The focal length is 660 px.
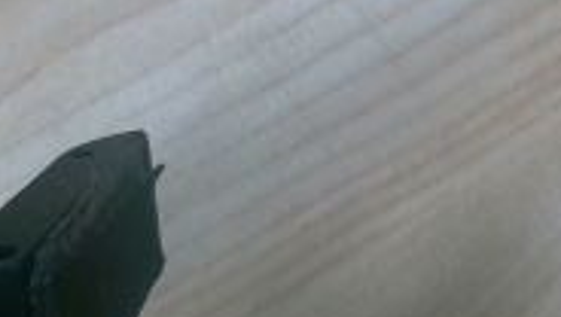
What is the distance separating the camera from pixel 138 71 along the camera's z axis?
0.143 m

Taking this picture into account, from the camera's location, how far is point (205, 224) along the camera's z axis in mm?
133

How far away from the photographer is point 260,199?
5.22 inches

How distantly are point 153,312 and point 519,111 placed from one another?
0.082m

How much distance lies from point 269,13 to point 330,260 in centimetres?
5.3

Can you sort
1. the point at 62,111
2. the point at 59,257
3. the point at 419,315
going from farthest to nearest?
the point at 62,111 > the point at 419,315 > the point at 59,257

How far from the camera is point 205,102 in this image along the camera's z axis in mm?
139

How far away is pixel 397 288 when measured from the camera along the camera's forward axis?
0.124 metres

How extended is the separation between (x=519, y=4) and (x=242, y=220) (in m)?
0.072

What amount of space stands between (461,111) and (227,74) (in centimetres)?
4.9

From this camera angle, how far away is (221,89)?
0.139 meters

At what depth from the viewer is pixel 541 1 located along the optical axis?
13.4cm

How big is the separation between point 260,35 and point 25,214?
0.234 ft

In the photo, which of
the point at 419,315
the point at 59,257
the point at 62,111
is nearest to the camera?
the point at 59,257

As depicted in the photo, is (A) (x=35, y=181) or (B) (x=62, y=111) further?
(B) (x=62, y=111)

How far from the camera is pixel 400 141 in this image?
13.1 centimetres

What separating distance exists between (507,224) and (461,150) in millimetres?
17

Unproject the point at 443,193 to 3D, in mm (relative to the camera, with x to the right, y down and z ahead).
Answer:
(32, 7, 127)

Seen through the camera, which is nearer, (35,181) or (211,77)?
(35,181)

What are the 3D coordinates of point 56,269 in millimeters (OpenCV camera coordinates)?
(-25, 12, 76)

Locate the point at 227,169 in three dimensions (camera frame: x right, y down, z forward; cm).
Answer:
(-1.0, 0.2, 13.5)

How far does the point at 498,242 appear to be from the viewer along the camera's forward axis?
0.124 meters
